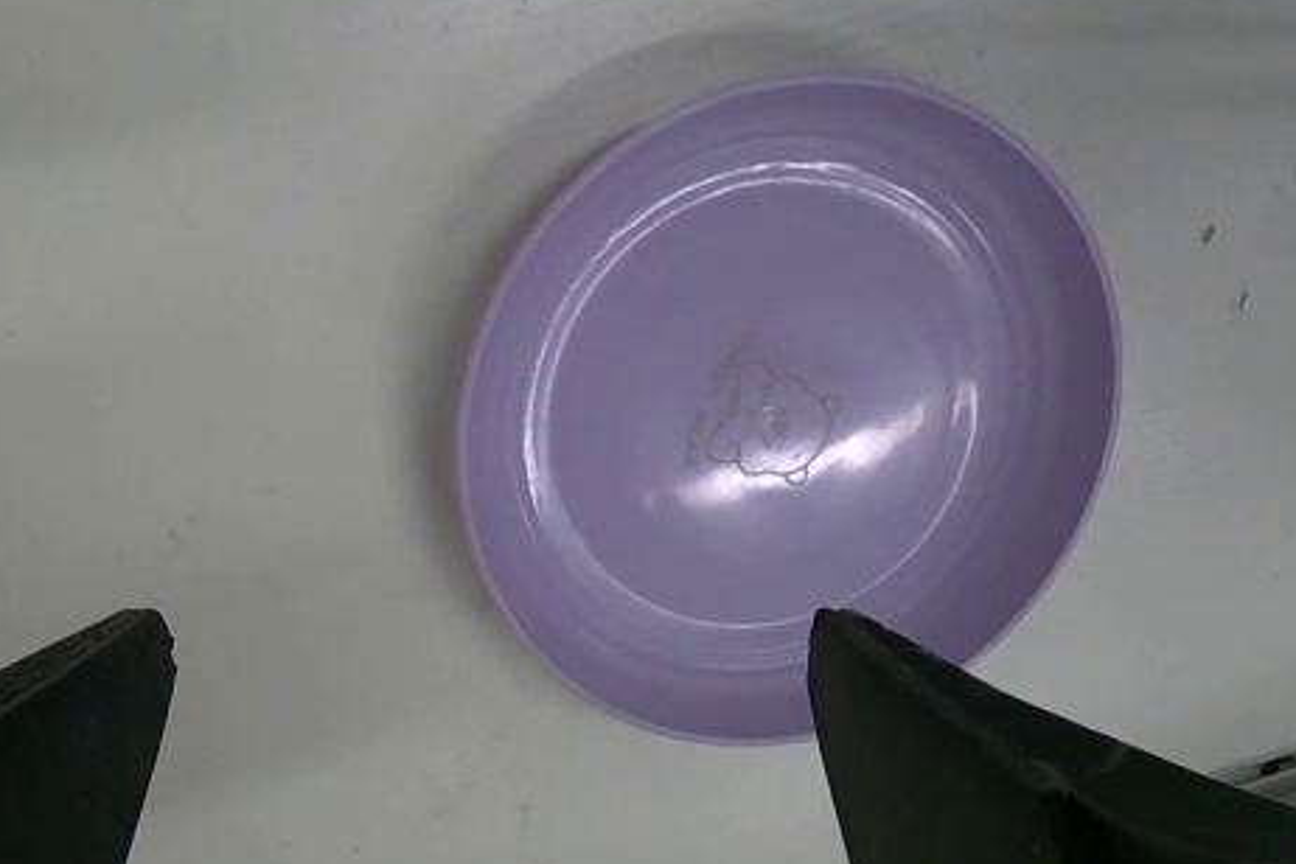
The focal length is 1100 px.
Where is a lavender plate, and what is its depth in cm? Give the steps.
Location: (792, 371)
Edge pixels: (476, 552), (1095, 253)
Size in the image = sqrt((1095 - 476)^2 + (552 - 253)^2) = 687 px
True size: about 19.7 cm
Depth = focal length * true size / size in the image = 1100 * 19.7 / 687 = 31.5 cm
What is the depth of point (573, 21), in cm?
28.8
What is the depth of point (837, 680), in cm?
14.1
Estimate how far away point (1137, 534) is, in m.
0.369
